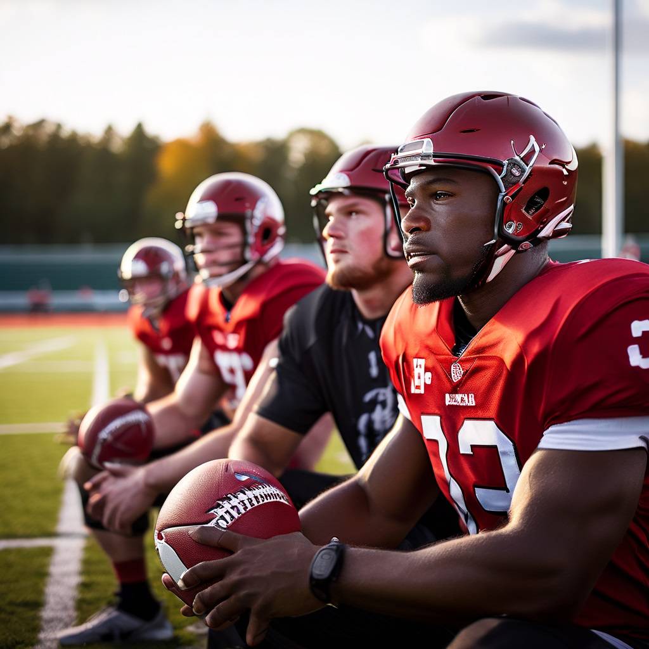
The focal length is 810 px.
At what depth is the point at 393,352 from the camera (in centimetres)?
214

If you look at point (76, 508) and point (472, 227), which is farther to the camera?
point (76, 508)

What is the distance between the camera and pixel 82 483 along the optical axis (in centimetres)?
340

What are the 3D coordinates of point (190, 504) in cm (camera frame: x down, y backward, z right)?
(43, -193, -32)

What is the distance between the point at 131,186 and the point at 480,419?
5611 centimetres

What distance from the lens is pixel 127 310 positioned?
31406 mm

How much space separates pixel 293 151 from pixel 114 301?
1152 inches

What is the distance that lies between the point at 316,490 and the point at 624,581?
1.28m

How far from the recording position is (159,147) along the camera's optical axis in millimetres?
57938

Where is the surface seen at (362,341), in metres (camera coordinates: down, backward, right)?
(0.06, -2.93, 0.14)

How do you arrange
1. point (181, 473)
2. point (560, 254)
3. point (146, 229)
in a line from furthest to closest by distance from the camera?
1. point (146, 229)
2. point (560, 254)
3. point (181, 473)

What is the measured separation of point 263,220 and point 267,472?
222 centimetres

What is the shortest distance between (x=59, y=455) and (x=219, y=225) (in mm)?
3303

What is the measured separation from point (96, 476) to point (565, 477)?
203 cm

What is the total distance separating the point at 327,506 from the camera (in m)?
2.16

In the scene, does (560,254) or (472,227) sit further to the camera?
(560,254)

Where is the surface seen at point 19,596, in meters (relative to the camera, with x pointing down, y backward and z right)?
(1.17, -3.49, -1.31)

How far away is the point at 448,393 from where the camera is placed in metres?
1.91

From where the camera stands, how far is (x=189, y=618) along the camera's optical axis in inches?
133

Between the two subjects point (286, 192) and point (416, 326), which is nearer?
point (416, 326)

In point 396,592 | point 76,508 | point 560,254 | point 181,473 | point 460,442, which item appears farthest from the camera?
point 560,254

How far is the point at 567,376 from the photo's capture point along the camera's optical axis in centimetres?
161

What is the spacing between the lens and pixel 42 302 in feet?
95.3
